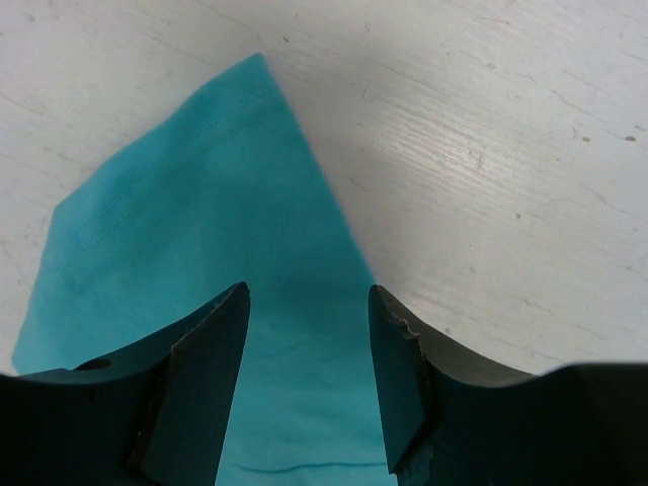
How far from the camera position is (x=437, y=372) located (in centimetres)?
7.0

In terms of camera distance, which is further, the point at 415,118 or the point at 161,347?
the point at 415,118

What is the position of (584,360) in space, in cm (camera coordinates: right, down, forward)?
(11.1, 4.8, 16.7)

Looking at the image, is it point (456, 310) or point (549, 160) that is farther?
point (456, 310)

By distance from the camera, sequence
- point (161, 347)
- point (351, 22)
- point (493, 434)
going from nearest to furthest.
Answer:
1. point (493, 434)
2. point (161, 347)
3. point (351, 22)

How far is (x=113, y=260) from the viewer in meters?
0.16

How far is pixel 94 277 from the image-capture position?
163 mm

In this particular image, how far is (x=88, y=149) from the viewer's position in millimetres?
149

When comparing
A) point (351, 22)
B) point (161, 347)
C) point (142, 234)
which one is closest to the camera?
point (161, 347)

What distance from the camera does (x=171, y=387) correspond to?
75 mm

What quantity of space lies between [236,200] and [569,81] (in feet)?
0.41

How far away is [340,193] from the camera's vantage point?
149mm

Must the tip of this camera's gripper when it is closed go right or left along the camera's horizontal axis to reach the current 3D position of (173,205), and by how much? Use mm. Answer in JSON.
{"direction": "left", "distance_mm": 52}

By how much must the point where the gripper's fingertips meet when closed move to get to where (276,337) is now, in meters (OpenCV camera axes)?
(-0.014, 0.021, 0.021)

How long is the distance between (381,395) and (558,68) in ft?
0.40

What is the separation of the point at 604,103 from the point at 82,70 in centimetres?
18.3

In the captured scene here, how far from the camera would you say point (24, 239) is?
0.16 m

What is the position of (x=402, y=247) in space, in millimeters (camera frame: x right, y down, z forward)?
(30, -1, 155)

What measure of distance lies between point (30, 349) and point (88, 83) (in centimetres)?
12.3

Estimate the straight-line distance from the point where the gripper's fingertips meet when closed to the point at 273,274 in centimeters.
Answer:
1.9

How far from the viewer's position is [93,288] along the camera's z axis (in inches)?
6.50

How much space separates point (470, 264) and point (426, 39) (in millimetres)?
83

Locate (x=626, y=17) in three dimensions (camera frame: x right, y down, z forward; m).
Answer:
(0.097, -0.074, 0.126)

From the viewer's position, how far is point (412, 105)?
138 millimetres

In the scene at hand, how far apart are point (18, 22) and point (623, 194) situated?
22.3cm

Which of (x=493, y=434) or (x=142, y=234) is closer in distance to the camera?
(x=493, y=434)

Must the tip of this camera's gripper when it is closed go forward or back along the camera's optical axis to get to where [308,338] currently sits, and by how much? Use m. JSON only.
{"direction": "forward", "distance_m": 0.020}
